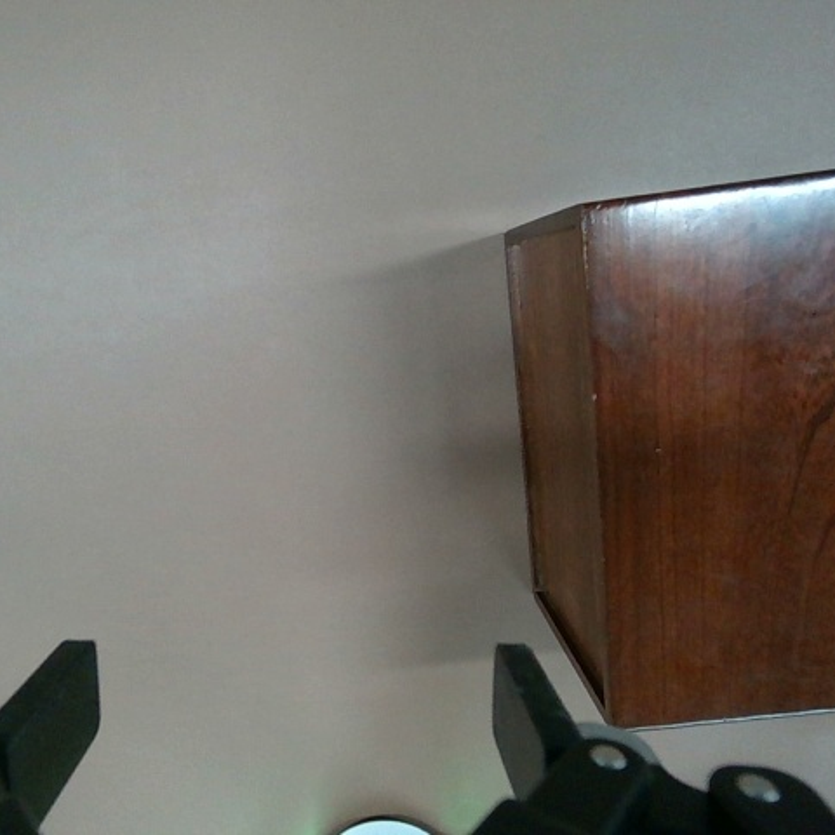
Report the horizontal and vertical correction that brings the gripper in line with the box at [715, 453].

right 9.5 in, up 0.9 in

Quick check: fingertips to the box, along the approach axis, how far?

about 9.8 in

